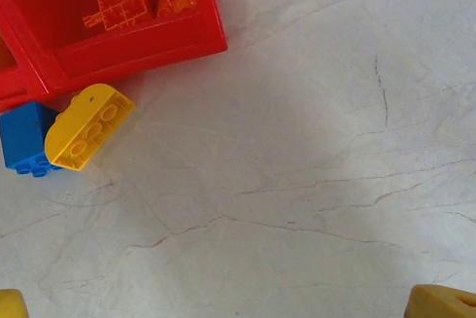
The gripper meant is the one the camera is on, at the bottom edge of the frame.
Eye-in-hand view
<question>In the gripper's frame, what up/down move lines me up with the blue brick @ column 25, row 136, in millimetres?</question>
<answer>23 mm down</answer>
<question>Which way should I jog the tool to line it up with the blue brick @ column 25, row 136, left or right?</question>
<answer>left</answer>
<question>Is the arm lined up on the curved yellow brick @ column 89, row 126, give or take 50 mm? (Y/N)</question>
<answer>N</answer>
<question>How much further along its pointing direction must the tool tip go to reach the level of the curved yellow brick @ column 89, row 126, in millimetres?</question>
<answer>168 mm</answer>
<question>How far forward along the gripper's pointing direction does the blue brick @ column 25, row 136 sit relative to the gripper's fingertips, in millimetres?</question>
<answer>168 mm</answer>
